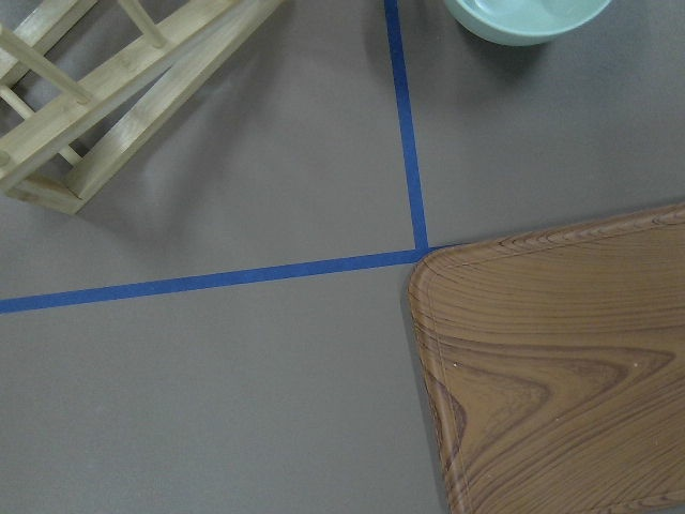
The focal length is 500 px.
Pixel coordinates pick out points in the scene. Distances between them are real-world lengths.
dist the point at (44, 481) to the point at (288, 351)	206 millimetres.
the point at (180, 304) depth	376 millimetres.
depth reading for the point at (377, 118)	383 millimetres.
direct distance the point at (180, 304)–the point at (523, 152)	287 millimetres.
